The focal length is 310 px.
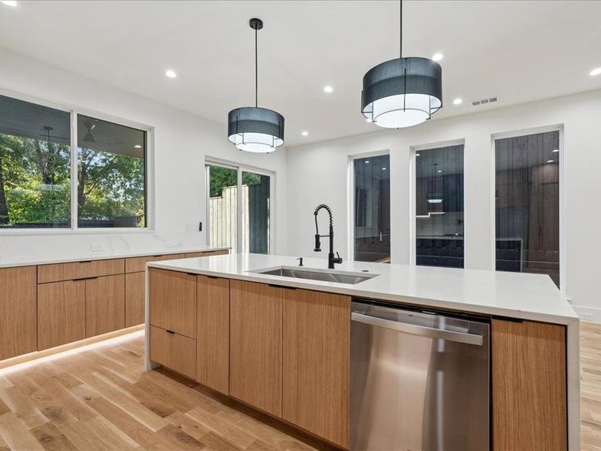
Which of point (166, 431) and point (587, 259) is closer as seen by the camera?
point (166, 431)

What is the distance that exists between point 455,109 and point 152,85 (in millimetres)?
4084

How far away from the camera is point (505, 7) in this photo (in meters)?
2.35

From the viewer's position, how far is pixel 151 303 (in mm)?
2645

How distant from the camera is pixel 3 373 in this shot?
272 centimetres

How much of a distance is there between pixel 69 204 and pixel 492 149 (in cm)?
557

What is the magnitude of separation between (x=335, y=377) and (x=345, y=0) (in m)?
2.63

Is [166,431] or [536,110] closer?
[166,431]

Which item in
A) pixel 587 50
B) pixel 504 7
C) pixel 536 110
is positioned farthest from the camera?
pixel 536 110

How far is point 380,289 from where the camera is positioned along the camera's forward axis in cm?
151

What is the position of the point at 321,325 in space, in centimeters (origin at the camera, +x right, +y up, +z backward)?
(12, -54, -166)

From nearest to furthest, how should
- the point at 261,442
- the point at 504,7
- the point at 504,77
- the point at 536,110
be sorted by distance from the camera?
the point at 261,442 < the point at 504,7 < the point at 504,77 < the point at 536,110

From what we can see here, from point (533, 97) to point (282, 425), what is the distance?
4.79 meters

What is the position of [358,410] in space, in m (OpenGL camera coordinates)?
(0.29, -0.91, -1.51)

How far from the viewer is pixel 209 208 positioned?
5179 mm

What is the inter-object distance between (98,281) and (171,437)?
2103 millimetres

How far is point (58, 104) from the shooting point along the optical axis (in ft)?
11.5

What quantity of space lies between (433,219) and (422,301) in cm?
405

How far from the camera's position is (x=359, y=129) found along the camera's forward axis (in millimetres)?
5440

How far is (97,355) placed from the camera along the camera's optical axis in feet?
10.1

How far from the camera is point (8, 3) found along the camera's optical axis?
249 centimetres

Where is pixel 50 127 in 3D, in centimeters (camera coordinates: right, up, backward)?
(-271, 107, -350)

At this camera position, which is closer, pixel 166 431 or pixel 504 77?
pixel 166 431
